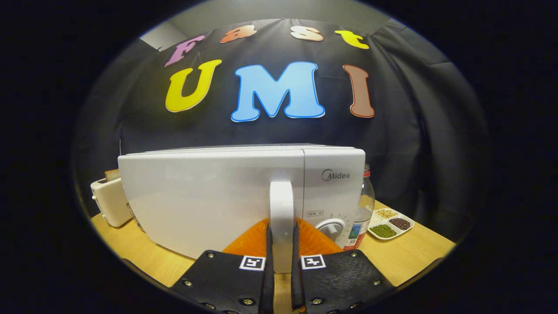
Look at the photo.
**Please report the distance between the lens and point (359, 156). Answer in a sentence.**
I'd estimate 138 mm.

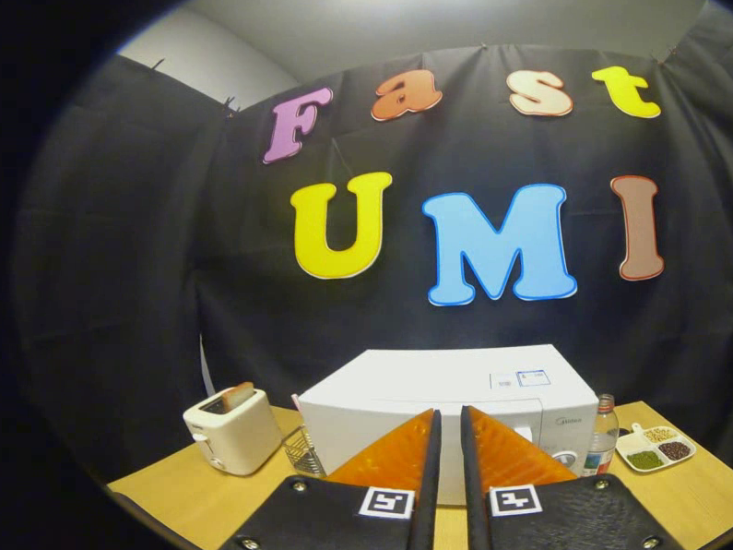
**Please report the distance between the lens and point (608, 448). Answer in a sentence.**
I'd estimate 253 mm.

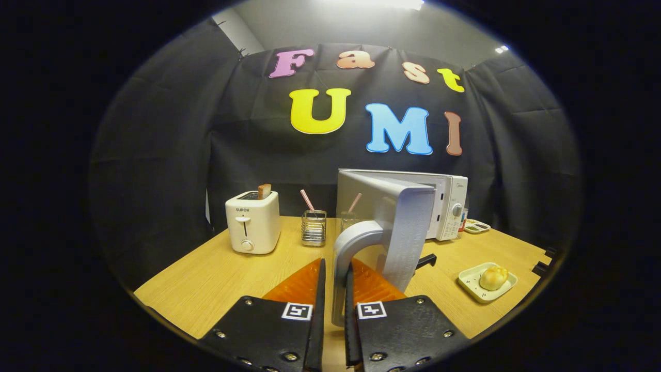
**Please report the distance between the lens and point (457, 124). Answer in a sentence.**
I'd estimate 731 mm.

